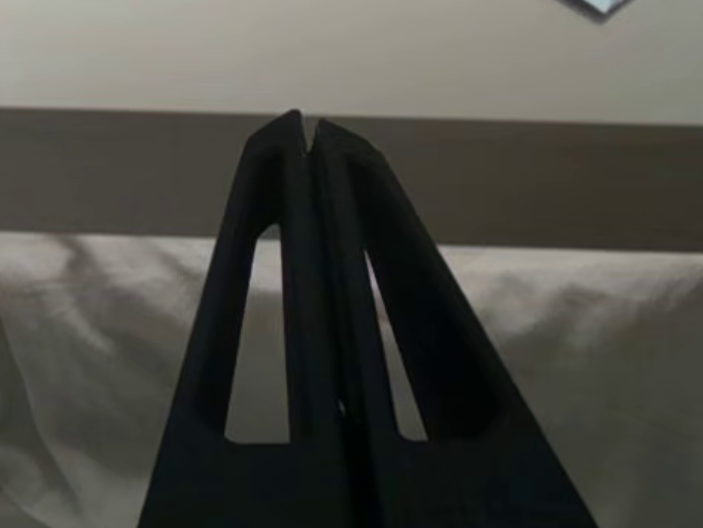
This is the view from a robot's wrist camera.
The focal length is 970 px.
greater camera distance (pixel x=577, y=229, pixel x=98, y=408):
pixel x=98, y=408
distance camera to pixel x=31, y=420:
83.2 centimeters
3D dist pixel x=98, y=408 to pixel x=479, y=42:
50.0 centimeters
